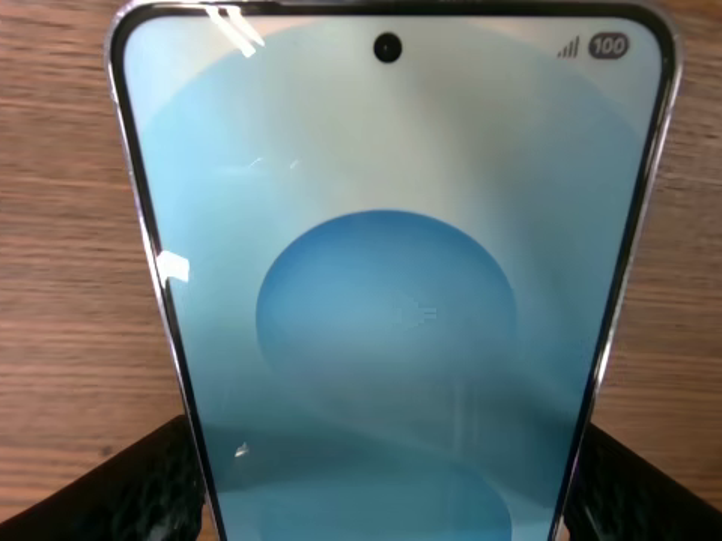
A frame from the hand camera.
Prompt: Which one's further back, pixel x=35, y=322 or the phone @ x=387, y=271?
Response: The farther one is pixel x=35, y=322.

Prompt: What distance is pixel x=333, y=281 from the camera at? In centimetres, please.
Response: Somewhere near 7.5 cm.

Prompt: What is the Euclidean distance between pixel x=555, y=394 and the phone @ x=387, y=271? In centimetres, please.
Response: Roughly 3.8 cm in a straight line.

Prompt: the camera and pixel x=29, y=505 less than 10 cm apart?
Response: nope

